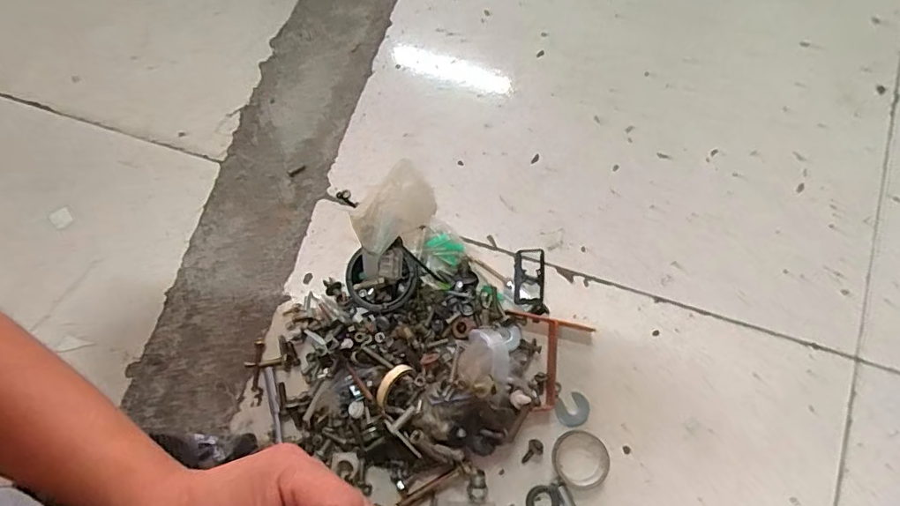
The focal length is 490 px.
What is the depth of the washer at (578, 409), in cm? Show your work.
Opposite edges: (572, 391), (572, 428)
Physical span ≈ 3.7 cm
Span in the image = 428 - 391 = 37 px
Depth = focal length * physical span / span in the image = 490 * 3.7 / 37 = 49.0 cm
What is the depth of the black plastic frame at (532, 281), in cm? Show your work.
Opposite edges: (527, 248), (532, 313)
Physical span ≈ 6.9 cm
Span in the image = sqrt((532 - 527)^2 + (313 - 248)^2) = 65 px
Depth = focal length * physical span / span in the image = 490 * 6.9 / 65 = 52.0 cm
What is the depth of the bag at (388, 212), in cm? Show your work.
Opposite edges: (427, 180), (363, 247)
Physical span ≈ 9.8 cm
Span in the image = sqrt((427 - 363)^2 + (247 - 180)^2) = 93 px
Depth = focal length * physical span / span in the image = 490 * 9.8 / 93 = 51.6 cm
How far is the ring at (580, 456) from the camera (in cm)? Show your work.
Opposite edges: (580, 429), (580, 491)
Physical span ≈ 6.1 cm
Span in the image = 491 - 429 = 62 px
Depth = focal length * physical span / span in the image = 490 * 6.1 / 62 = 48.2 cm
